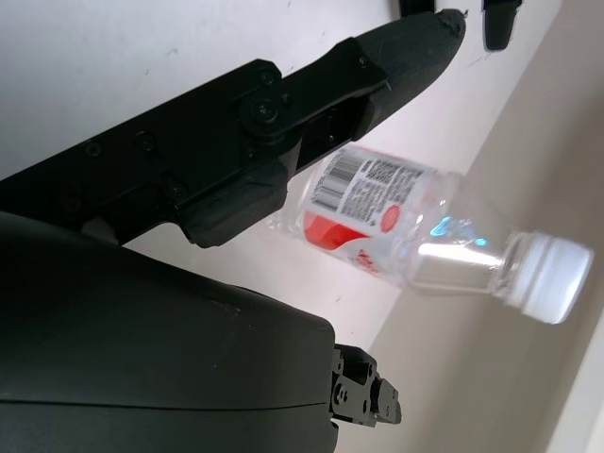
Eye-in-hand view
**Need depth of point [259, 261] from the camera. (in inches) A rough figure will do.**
11

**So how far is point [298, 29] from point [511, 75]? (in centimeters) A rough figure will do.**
59

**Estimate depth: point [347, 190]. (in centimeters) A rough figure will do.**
17

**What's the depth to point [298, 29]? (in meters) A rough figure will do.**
0.22

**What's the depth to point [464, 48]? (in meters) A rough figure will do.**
0.44

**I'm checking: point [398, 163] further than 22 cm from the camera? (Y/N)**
N

